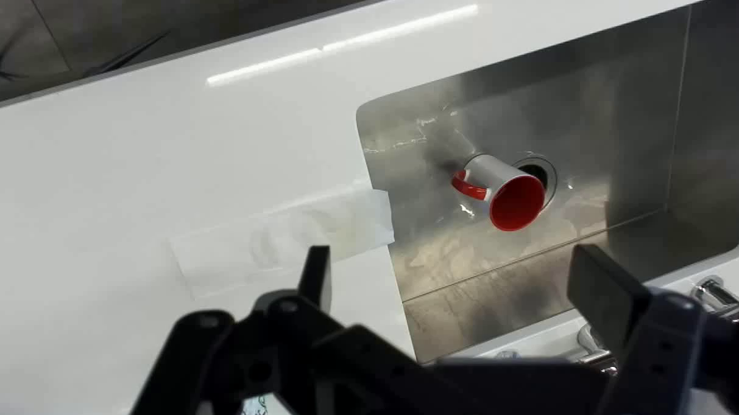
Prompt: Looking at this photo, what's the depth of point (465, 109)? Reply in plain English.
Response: In camera coordinates, point (465, 109) has a depth of 66.4 centimetres.

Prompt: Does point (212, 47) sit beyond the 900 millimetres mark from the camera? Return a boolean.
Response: False

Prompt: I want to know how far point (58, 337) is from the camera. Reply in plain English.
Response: From the viewpoint of this photo, point (58, 337) is 47.7 centimetres away.

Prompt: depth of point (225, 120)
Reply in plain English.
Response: The distance from the camera to point (225, 120) is 41.8 centimetres.

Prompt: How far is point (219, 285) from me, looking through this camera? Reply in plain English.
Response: Point (219, 285) is at a depth of 49.5 centimetres.

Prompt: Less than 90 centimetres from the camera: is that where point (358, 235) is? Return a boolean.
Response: True

